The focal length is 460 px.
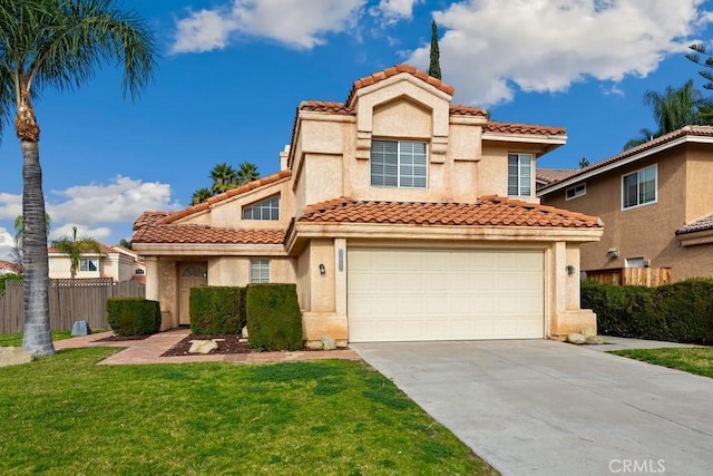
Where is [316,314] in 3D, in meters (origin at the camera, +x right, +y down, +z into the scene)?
(-0.95, 1.84, 11.05)

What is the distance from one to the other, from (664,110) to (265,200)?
2761 cm

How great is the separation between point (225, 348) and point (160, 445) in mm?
6538

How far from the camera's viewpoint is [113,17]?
1058 centimetres

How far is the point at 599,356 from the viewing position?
9773 millimetres

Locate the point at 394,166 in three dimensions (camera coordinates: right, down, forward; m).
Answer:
(1.14, -2.12, 13.74)

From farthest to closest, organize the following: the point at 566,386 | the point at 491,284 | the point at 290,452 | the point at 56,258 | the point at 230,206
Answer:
1. the point at 56,258
2. the point at 230,206
3. the point at 491,284
4. the point at 566,386
5. the point at 290,452

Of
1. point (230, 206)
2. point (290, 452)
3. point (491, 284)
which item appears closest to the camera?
point (290, 452)

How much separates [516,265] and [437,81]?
18.8 ft

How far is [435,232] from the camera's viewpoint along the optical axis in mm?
11414

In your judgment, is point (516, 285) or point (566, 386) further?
point (516, 285)

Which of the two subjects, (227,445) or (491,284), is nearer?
(227,445)

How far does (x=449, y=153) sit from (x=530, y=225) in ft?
11.4

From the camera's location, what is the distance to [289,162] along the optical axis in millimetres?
18844

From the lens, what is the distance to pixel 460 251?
39.7ft

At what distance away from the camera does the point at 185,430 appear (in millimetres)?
5074

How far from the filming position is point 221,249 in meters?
15.6

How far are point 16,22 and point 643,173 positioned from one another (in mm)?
19127

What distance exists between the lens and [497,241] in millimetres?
12008

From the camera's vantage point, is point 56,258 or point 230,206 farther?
point 56,258

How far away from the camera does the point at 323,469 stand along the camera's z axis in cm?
405

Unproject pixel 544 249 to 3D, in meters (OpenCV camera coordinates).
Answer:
(5.03, 0.30, 12.37)

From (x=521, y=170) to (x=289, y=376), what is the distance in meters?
11.5
